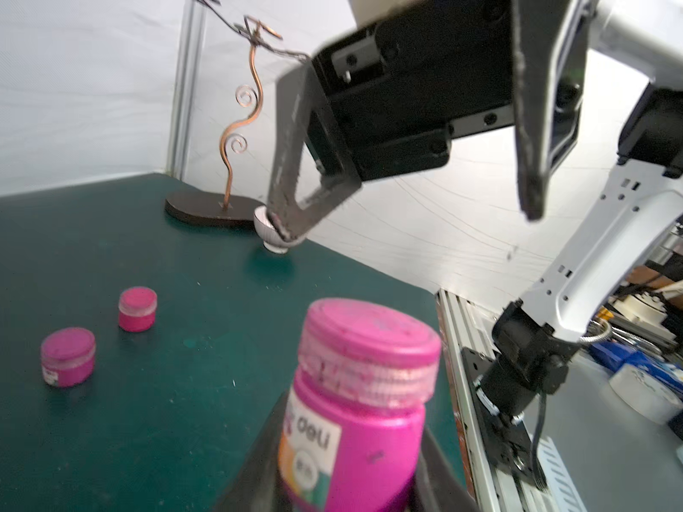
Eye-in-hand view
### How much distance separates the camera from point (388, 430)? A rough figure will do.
61 mm

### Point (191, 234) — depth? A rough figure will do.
513 mm

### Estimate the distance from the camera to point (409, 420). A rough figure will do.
64 mm

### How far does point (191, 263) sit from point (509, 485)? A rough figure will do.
495 mm

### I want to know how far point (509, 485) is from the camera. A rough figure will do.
326 mm

